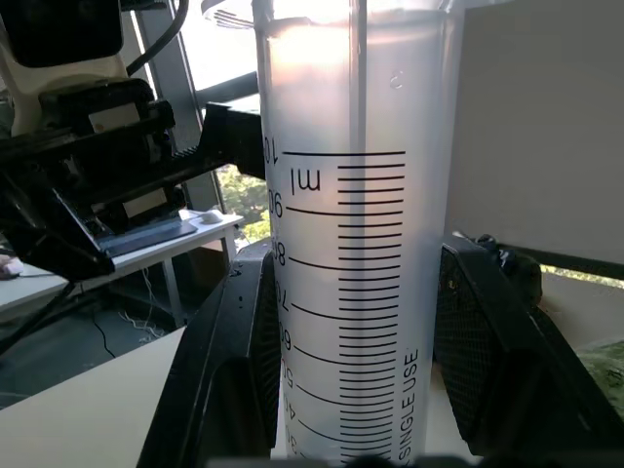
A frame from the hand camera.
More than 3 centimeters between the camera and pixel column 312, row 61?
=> Yes
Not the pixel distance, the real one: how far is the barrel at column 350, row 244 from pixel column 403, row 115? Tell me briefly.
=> ~2.3 centimeters
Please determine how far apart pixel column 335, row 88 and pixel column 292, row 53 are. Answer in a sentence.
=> The distance is about 1.0 centimeters.
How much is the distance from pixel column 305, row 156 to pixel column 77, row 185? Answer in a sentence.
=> That's roughly 11.5 centimeters.
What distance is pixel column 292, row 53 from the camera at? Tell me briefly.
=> Roughly 6.3 centimeters from the viewpoint.
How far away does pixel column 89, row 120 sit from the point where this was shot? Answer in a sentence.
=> That's 13.9 centimeters.
